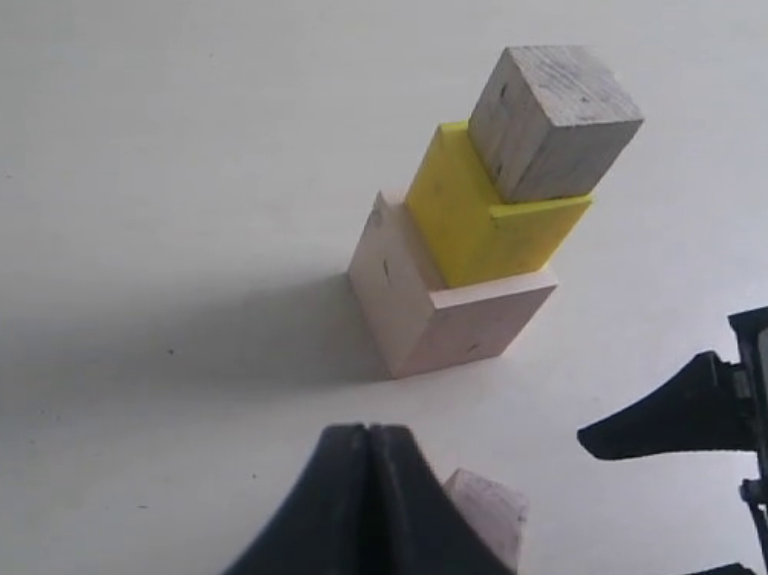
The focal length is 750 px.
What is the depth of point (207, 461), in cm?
38.7
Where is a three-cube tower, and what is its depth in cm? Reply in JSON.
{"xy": [485, 240], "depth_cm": 36.1}
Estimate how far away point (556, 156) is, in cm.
32.8
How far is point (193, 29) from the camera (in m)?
0.579
